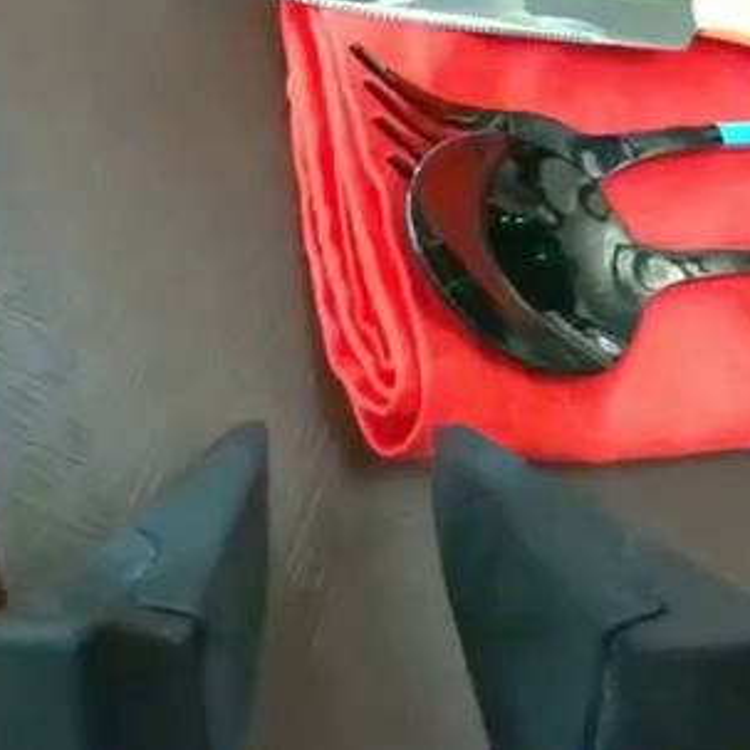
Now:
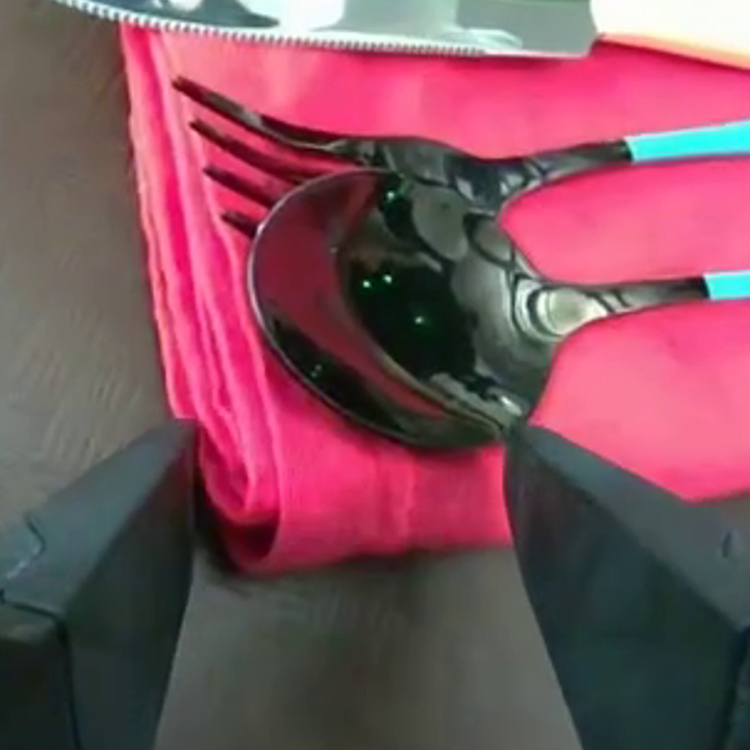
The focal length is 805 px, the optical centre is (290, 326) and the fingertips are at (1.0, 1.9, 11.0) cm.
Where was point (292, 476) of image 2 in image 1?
[431, 377]
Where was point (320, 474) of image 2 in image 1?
[454, 378]
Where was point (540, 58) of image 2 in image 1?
[643, 48]
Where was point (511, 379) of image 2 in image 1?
[607, 323]
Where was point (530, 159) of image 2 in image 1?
[626, 138]
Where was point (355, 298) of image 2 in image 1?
[489, 234]
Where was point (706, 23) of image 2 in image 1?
out of view
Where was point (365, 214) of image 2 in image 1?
[498, 168]
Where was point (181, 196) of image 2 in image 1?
[334, 146]
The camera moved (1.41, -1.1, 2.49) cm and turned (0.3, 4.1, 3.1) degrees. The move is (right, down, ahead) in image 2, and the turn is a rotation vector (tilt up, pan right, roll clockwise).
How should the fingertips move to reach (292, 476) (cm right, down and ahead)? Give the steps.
Match in image 1: (431, 377)
Lens distortion: small
Without the rotation = (431, 377) rotated by (-0.3, -4.1, -3.1) degrees = (375, 375)
Shift in y = 375 − 476 = -101 px
Pixels from centre = 375 − 326 = 49 px
Depth = (focal length × move down − pixels from centre × move ahead) / shift = (805 × (-1.1) − 49 × 2.49) / (-101) = (-885.5 − 122.01) / (-101) = -1007.51 / (-101) = 10.0 cm
Right of the camera = (x − centre x) × depth / focal length = (292 − 290) × 10.0 / 805 = 0.0 cm
Down from the camera = (y − centre y) × depth / focal length = (476 − 326) × 10.0 / 805 = 1.9 cm
Offset = (right, down, depth) − fingertips = (0.0, 1.9, 10.0) − (1.0, 1.9, 11.0) = (-1.0, 0.0, -1.0) cm
Between the fingers? yes
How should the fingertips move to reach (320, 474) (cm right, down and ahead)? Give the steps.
Match in image 1: (454, 378)
Lens distortion: small
Without the rotation = (454, 378) rotated by (-0.3, -4.1, -3.1) degrees = (397, 374)
Shift in y = 374 − 474 = -100 px
Pixels from centre = 374 − 326 = 48 px
Depth = (focal length × move down − pixels from centre × move ahead) / shift = (805 × (-1.1) − 48 × 2.49) / (-100) = (-885.5 − 119.52) / (-100) = -1005.02 / (-100) = 10.1 cm
Right of the camera = (x − centre x) × depth / focal length = (320 − 290) × 10.1 / 805 = 0.4 cm
Down from the camera = (y − centre y) × depth / focal length = (474 − 326) × 10.1 / 805 = 1.9 cm
Offset = (right, down, depth) − fingertips = (0.4, 1.9, 10.1) − (1.0, 1.9, 11.0) = (-0.6, 0.0, -0.9) cm
Between the fingers? yes
